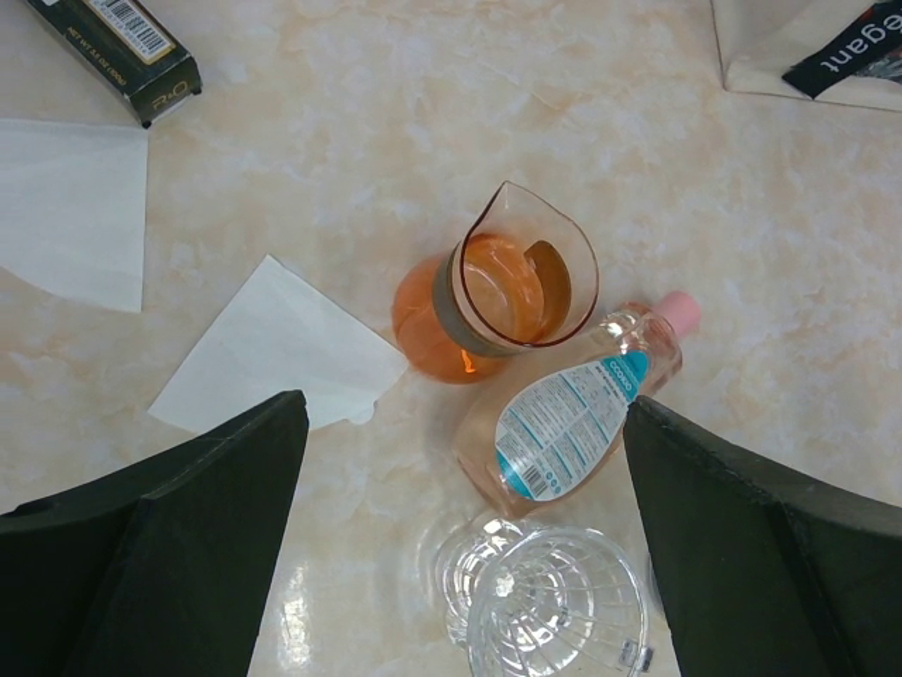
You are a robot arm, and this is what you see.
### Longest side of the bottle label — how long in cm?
Somewhere around 11.1cm.

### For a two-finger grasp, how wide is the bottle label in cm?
roughly 6.4cm

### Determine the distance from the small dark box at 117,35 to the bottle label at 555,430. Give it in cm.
33.8cm

